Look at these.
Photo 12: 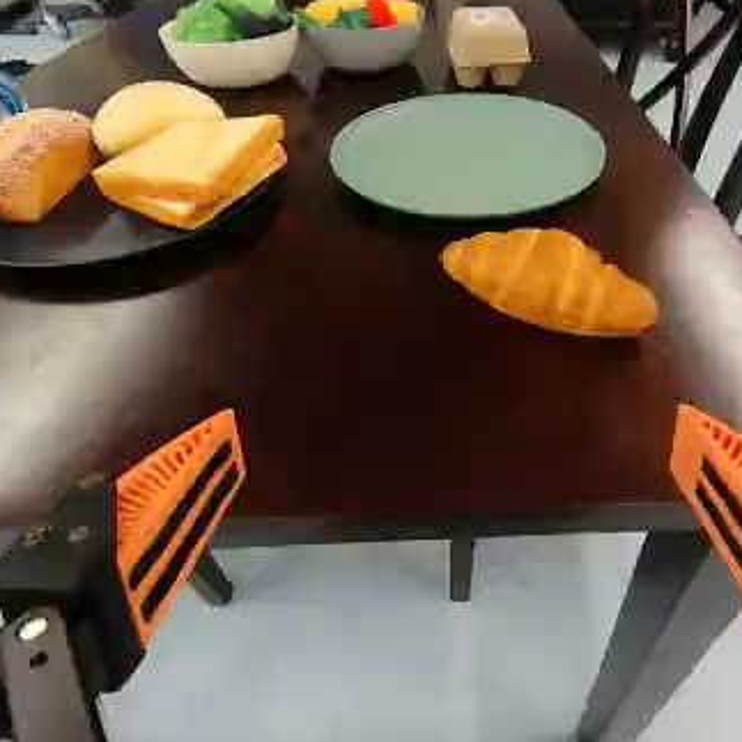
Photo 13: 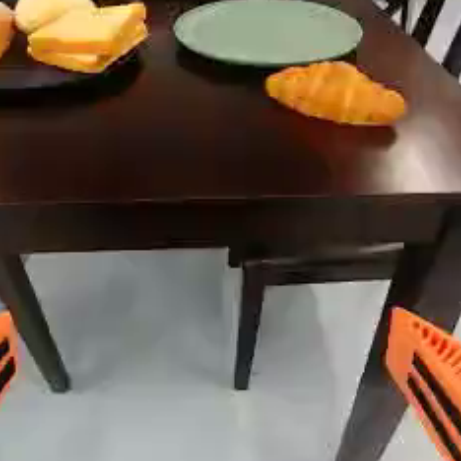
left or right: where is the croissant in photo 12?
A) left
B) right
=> B
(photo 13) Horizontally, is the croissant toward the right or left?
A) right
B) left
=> A
